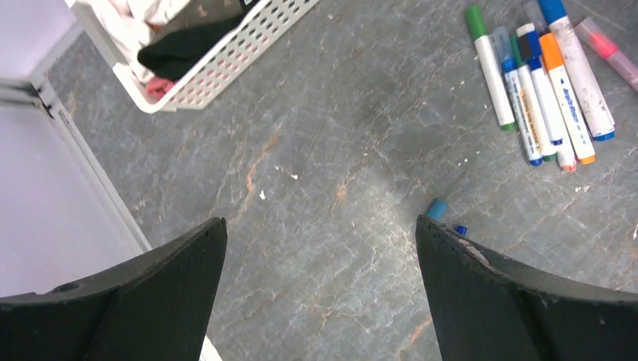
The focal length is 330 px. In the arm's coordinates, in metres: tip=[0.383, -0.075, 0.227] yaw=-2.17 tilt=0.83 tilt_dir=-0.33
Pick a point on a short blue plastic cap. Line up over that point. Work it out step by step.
Short blue plastic cap: at (601, 138)
Where the gripper would land: (376, 181)
Error right in the image ≈ 0.200 m
Error up in the image ≈ 0.044 m
Image right, in the arm's axes = (cos(yaw), sin(yaw)) = (cos(-2.17), sin(-2.17)) = (-0.564, -0.826)
Image up, in the arm's axes = (-sin(yaw), cos(yaw)) = (0.826, -0.564)
Move = error right × image right + error up × image up = 0.200 × (-0.564, -0.826) + 0.044 × (0.826, -0.564) = (-0.076, -0.190) m
Target = tip + move = (0.383, -0.075) + (-0.076, -0.190) = (0.307, -0.265) m
Length of the move = √((-0.076)² + (-0.190)²) = 0.205 m
Lined up to begin with (within 0.02 m)? 0.205 ≥ 0.02, so no
